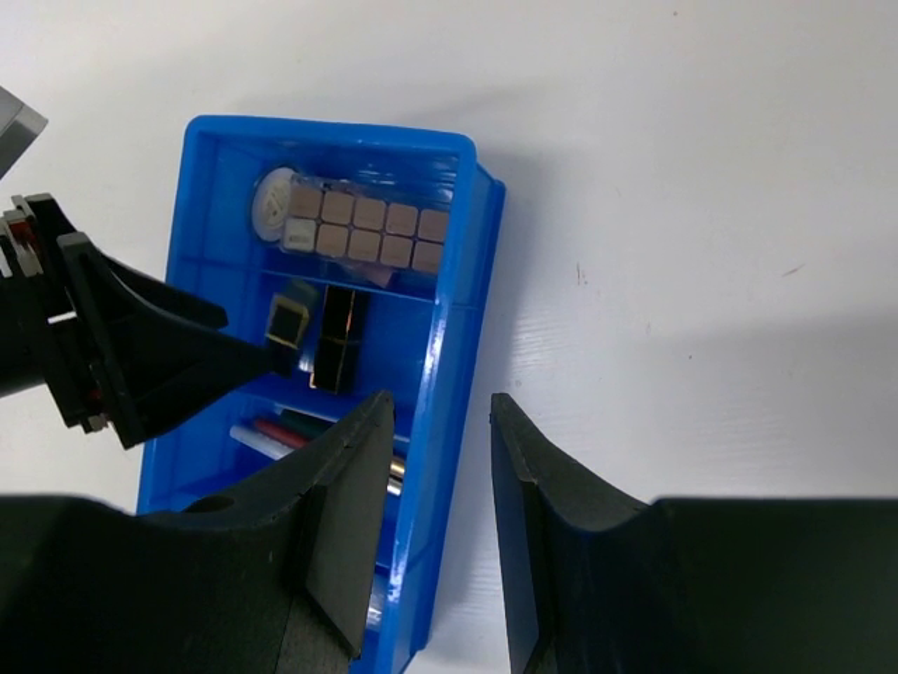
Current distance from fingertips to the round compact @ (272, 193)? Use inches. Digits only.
11.5
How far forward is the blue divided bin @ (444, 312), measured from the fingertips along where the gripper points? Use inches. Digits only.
4.6
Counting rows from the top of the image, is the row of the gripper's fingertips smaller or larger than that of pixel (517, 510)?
smaller
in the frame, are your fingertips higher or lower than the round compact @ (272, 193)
lower
